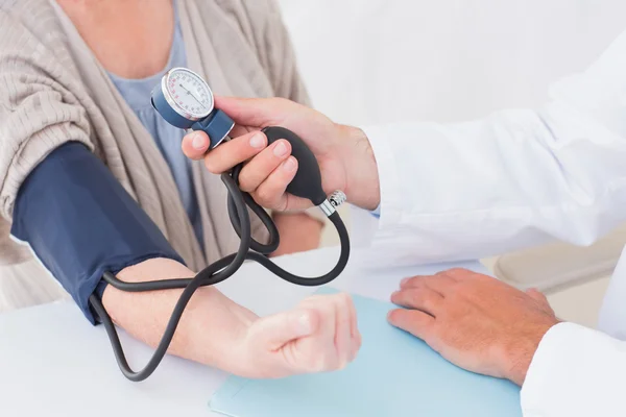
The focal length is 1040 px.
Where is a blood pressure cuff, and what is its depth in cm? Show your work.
Pixel: (82, 223)
Opposite edges: (37, 167), (122, 267)
Size in the image = sqrt((122 - 37)**2 + (267 - 167)**2) = 131 px
Physical size ~ 12.4 cm
Distance from the camera = focal length * physical size / size in the image = 1040 * 12.4 / 131 = 98.4 cm
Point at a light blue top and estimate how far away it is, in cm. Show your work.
Pixel: (163, 127)
Opposite edges: (175, 13), (200, 244)
Size in the image = sqrt((200 - 175)**2 + (244 - 13)**2) = 232 px
Physical size ~ 27.0 cm
Distance from the camera = focal length * physical size / size in the image = 1040 * 27.0 / 232 = 121.0 cm
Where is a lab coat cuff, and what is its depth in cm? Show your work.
Pixel: (386, 177)
Opposite edges: (378, 126), (393, 226)
Size in the image = sqrt((393 - 378)**2 + (226 - 126)**2) = 101 px
Physical size ~ 10.4 cm
Distance from the camera = focal length * physical size / size in the image = 1040 * 10.4 / 101 = 107.1 cm
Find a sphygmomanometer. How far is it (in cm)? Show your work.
Pixel: (134, 224)
Opposite edges: (18, 237), (340, 193)
Size in the image = sqrt((340 - 18)**2 + (237 - 193)**2) = 325 px
Physical size ~ 30.1 cm
Distance from the camera = focal length * physical size / size in the image = 1040 * 30.1 / 325 = 96.3 cm
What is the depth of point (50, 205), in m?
0.982
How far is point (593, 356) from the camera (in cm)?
87.4
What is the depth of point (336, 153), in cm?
106.2
